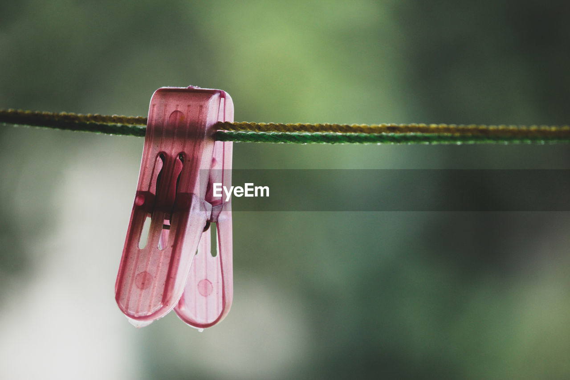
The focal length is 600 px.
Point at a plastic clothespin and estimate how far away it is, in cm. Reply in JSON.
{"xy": [180, 214], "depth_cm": 18.3}
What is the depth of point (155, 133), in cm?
18.9
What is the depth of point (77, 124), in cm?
20.1
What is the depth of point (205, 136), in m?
0.187
